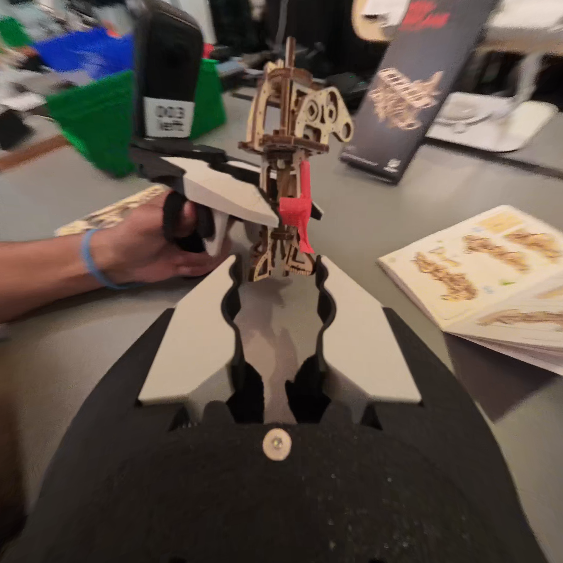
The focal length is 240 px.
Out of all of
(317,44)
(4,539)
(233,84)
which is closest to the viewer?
(4,539)

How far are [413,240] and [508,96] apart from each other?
4.932 feet

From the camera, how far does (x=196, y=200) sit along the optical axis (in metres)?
0.143

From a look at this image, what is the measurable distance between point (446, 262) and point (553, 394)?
12.1cm

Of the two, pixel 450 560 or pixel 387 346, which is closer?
pixel 450 560

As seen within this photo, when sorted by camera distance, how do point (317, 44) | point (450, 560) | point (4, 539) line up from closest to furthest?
point (450, 560) → point (4, 539) → point (317, 44)

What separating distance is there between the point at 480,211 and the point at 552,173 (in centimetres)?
11.7

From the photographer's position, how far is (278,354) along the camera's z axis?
0.684 feet

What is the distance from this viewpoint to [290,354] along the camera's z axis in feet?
0.679

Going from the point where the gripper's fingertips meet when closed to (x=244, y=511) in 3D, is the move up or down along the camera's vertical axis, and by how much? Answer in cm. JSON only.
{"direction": "down", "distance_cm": 5.5}

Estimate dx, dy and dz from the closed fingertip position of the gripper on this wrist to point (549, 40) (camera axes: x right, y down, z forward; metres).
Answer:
(0.260, -0.218, 0.076)

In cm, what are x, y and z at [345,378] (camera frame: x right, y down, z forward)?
(1.8, 2.7, 6.7)

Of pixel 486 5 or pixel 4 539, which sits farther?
pixel 486 5

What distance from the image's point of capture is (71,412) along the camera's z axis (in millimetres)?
203

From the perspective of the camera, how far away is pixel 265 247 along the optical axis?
14.5 centimetres

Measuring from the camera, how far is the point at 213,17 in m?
2.146

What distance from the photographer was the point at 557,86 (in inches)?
51.58

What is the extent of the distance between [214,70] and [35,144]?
49.0 centimetres

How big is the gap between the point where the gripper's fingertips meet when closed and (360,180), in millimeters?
254

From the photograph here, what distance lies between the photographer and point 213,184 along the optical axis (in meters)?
0.136

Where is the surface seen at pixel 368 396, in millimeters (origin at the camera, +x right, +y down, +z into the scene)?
(23, 30, 62)

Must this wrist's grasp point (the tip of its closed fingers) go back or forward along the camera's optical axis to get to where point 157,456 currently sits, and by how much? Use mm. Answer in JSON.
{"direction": "back", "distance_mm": 105}

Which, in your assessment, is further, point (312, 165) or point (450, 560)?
point (312, 165)

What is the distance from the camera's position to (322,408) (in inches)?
7.06

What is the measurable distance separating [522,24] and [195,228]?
1.211ft

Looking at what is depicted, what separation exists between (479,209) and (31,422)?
494 mm

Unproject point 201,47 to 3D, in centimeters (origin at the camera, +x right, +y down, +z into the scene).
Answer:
(-6.0, -17.4, 17.6)
